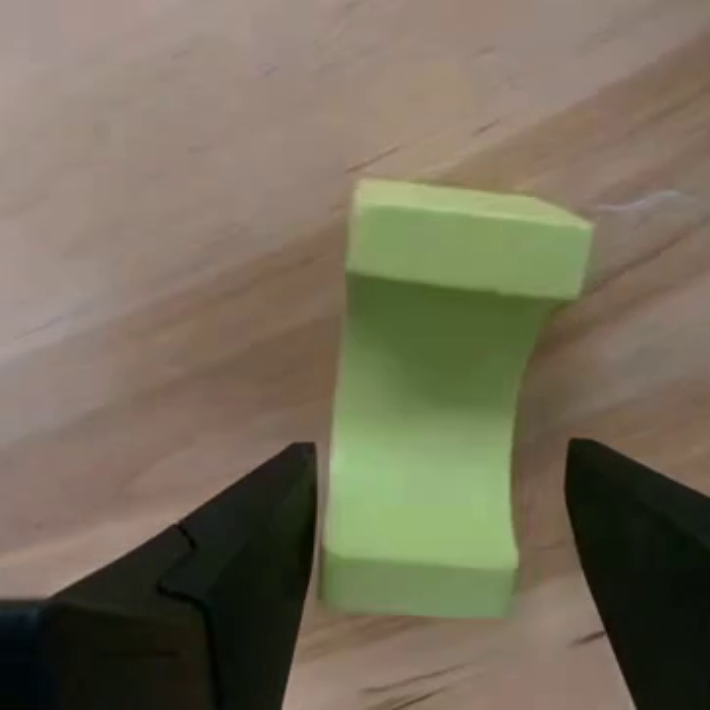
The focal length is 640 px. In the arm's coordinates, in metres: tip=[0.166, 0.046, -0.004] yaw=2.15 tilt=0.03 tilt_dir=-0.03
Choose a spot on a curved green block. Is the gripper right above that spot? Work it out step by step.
Curved green block: at (466, 259)
Spot straight below the gripper: (451, 465)
Error right in the picture ≈ -0.001 m
Error up in the picture ≈ 0.040 m
Picture right, in the arm's axes = (cos(yaw), sin(yaw)) = (cos(2.15), sin(2.15)) = (-0.547, 0.837)
Picture up, in the arm's axes = (-sin(yaw), cos(yaw)) = (-0.837, -0.547)
Move = error right * picture right + error up * picture up = -0.001 * (-0.547, 0.837) + 0.040 * (-0.837, -0.547) = (-0.033, -0.023) m
Target = tip + move = (0.166, 0.046) + (-0.033, -0.023) = (0.133, 0.023) m
Length of the move = sqrt((-0.033)^2 + (-0.023)^2) = 0.040 m
Lined up (within 0.02 m)? 0.040 >= 0.02, so no
